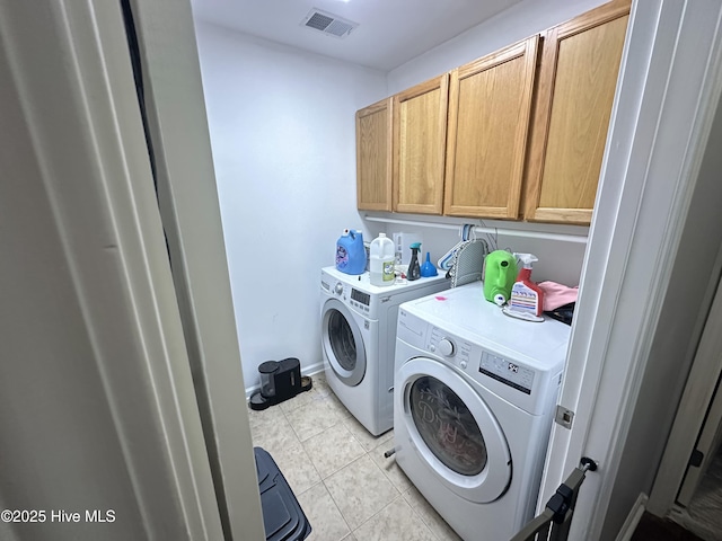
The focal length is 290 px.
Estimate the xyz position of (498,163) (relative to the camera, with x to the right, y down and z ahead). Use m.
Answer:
(0.61, -0.48, 1.30)

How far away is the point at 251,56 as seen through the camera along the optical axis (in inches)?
67.0

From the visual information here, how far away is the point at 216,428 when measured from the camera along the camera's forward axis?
33cm

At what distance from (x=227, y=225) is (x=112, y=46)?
1764 millimetres

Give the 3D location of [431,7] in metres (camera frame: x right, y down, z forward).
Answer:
(0.35, -1.30, 1.43)

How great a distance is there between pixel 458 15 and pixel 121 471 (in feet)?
6.79

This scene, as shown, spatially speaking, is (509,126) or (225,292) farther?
(509,126)

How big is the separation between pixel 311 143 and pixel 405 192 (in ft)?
2.47

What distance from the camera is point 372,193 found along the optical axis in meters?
2.06

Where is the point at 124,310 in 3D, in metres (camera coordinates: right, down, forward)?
(-0.17, 0.03, 0.21)

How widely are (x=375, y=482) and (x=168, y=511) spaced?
1.54 metres

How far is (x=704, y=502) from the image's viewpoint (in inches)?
51.8

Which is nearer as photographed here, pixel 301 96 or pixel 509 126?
pixel 509 126

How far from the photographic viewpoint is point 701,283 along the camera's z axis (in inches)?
38.0

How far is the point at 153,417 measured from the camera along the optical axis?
0.23 meters

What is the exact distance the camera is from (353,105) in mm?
2082

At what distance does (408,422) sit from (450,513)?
0.37 meters

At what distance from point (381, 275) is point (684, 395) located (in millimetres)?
1363

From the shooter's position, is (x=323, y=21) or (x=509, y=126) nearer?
(x=509, y=126)

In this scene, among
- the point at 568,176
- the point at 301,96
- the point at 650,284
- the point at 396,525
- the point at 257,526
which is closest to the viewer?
the point at 257,526

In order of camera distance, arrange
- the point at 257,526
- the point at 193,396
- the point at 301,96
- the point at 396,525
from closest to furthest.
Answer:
the point at 193,396 < the point at 257,526 < the point at 396,525 < the point at 301,96

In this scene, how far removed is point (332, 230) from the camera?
7.29ft

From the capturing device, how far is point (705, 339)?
1106 mm
